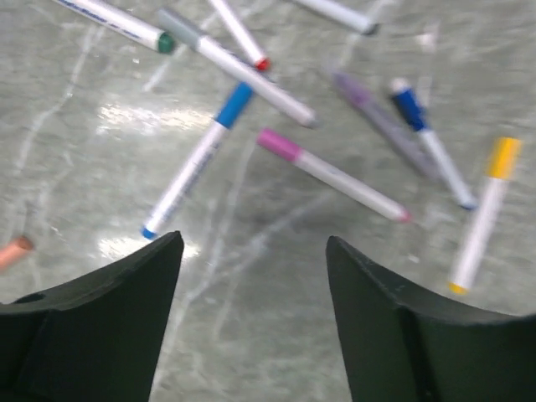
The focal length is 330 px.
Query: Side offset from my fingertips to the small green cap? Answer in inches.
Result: 2.4 inches left
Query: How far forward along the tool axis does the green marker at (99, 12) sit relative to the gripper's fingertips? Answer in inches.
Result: 5.4 inches
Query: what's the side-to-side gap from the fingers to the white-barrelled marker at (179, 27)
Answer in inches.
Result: 2.0 inches left
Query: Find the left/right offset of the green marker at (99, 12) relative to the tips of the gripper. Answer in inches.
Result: 3.9 inches left
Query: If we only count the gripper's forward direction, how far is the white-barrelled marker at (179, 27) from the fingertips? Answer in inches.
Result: 5.3 inches
